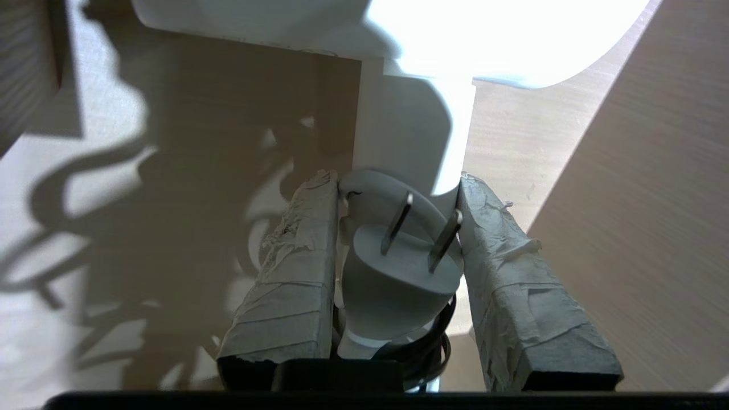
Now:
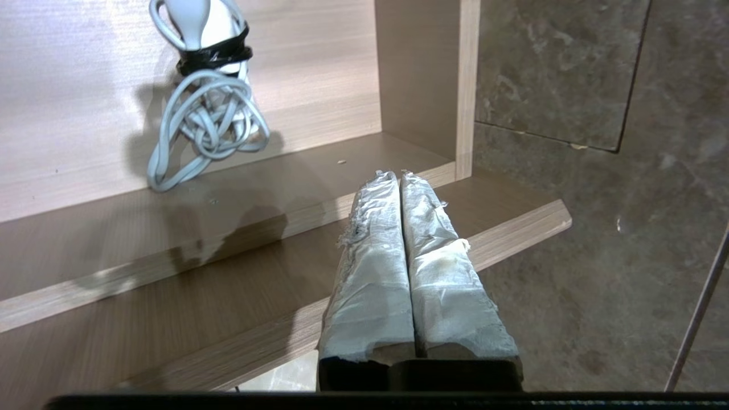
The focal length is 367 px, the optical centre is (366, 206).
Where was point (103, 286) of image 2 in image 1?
out of view
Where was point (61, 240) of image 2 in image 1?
out of view
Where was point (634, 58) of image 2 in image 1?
out of view
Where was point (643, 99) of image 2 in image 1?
out of view
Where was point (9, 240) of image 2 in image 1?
out of view
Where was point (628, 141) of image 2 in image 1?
out of view
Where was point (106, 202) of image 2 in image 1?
out of view
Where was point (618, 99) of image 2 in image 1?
out of view
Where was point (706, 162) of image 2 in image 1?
out of view
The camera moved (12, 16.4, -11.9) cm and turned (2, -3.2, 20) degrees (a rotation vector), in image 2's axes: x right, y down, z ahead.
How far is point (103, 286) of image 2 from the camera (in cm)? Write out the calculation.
In image 1: out of view, so can't triangulate
Estimated depth ≈ 19.8 cm
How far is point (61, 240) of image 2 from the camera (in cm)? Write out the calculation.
In image 1: out of view, so can't triangulate
Estimated depth ≈ 22.8 cm
